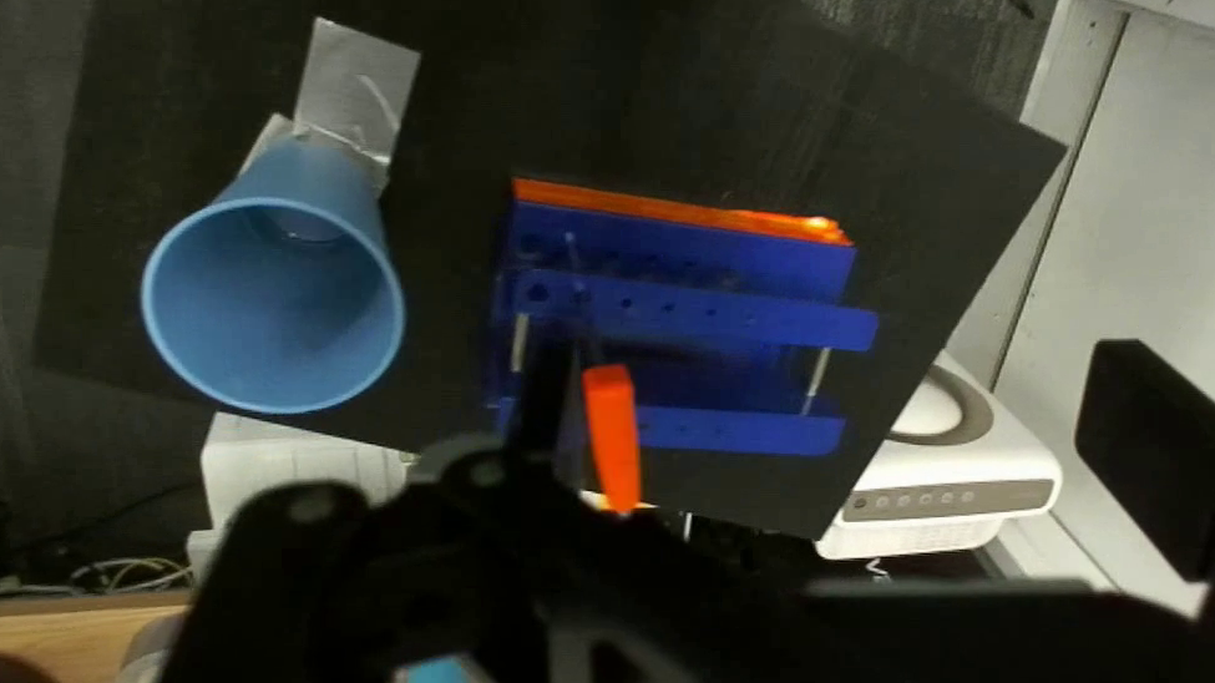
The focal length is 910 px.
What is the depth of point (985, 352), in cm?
161.5
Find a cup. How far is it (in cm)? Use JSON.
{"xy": [273, 293], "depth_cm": 41.2}
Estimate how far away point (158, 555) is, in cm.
159.8
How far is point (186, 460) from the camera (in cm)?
153.2
